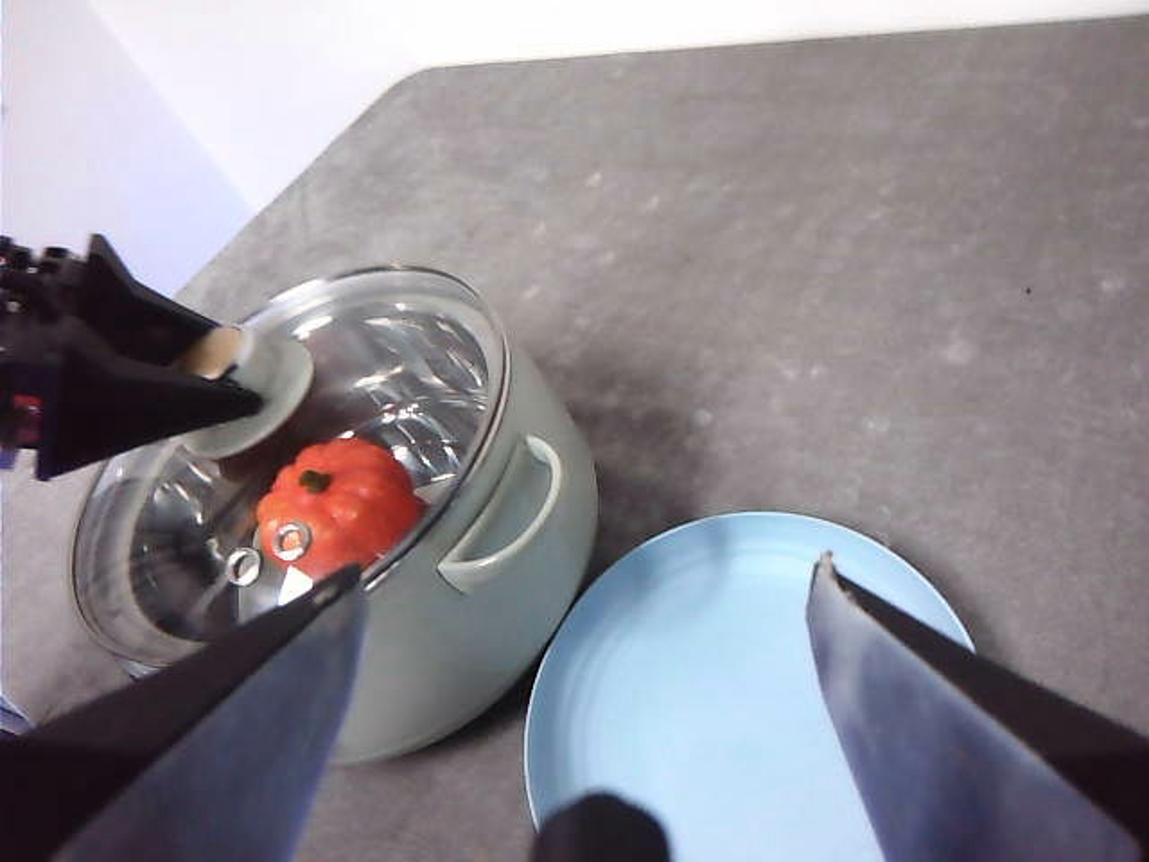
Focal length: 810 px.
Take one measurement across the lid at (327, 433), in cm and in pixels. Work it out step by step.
Real span ~ 23.0 cm
Endpoints: (116, 651), (468, 289)
Apparent span = sqrt((468 - 116)**2 + (651 - 289)**2) = 505 px
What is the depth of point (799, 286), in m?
0.532
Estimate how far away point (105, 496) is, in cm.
40.1
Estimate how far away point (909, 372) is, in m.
0.457
